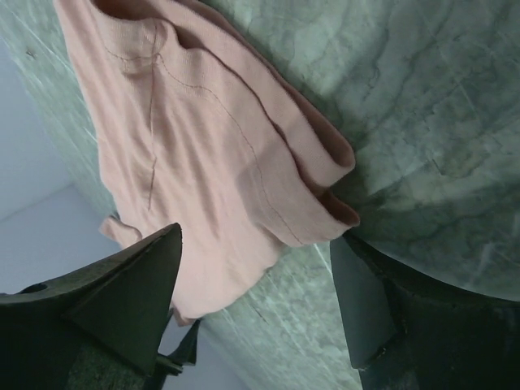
Please estimate how far the pink cloth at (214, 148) lies ahead of the gripper tips along its pointing axis.
(A) 46 millimetres
(B) 25 millimetres
(A)
Give the lateral move that would center the gripper on the pink cloth.
(A) right 23 millimetres
(B) left 23 millimetres
(B)
